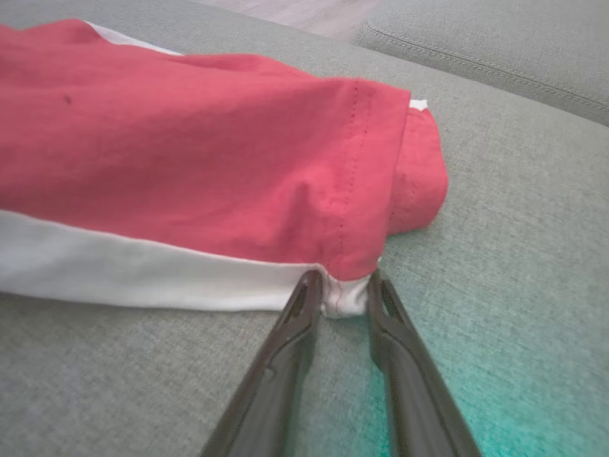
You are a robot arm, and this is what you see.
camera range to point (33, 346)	9.3 cm.
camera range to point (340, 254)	9.0 cm.
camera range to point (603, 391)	7.8 cm.
